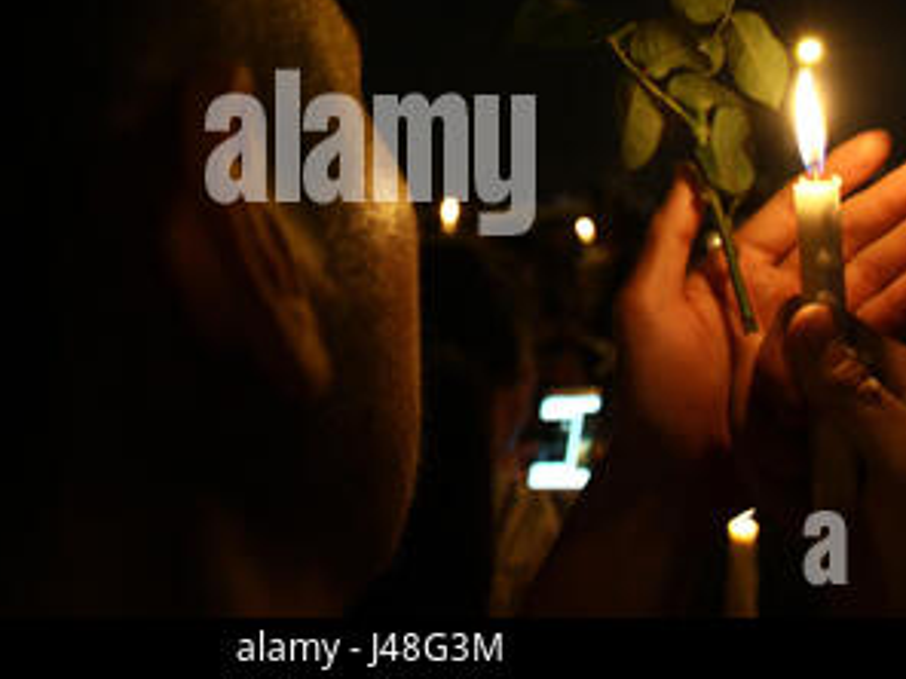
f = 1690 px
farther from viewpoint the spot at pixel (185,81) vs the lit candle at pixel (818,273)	the lit candle at pixel (818,273)
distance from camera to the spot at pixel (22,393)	52.0 centimeters
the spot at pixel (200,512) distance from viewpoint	53.5 centimeters
